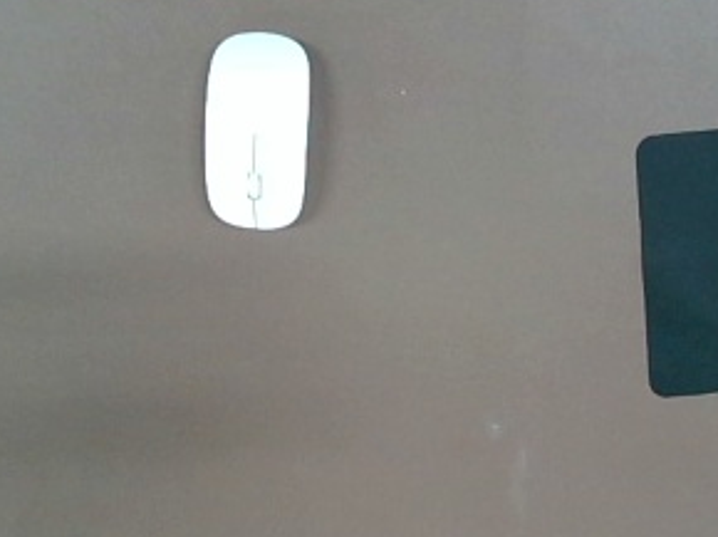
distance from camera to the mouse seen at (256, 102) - 54.3 cm
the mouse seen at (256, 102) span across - 5.8 cm
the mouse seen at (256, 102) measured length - 11.1 cm
